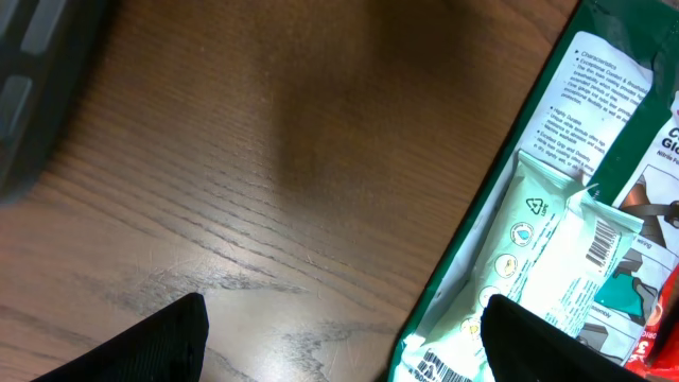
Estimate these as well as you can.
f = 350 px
Is the green glove package at [595, 133] still farther away than 10 cm along the line the tool tip is pointing?
A) No
B) Yes
B
Relative to the TCP, is the green glove package at [595, 133] off to the right?
A) No
B) Yes
B
